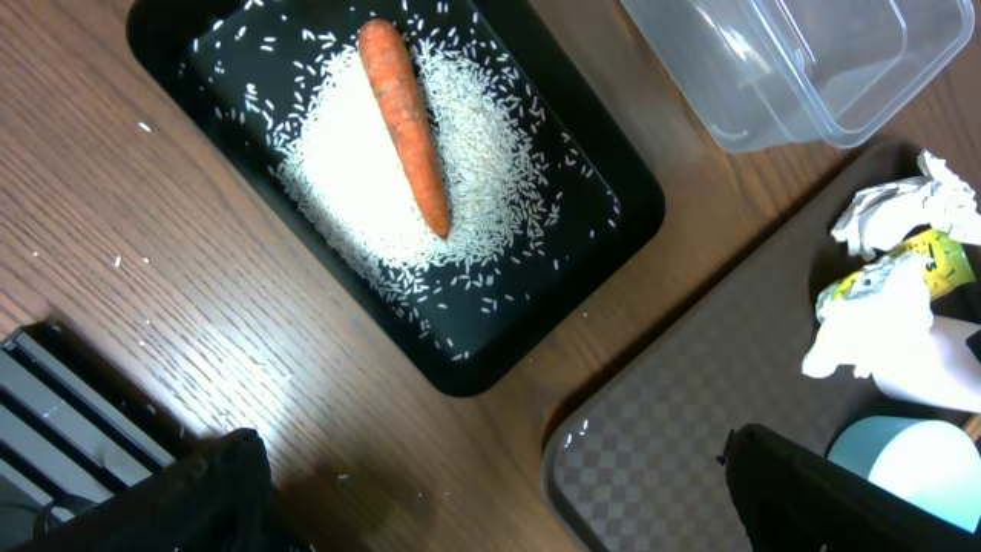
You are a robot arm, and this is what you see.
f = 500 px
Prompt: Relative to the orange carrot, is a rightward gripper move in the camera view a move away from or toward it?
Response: Away from

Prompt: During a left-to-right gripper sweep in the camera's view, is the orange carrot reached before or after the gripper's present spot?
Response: Before

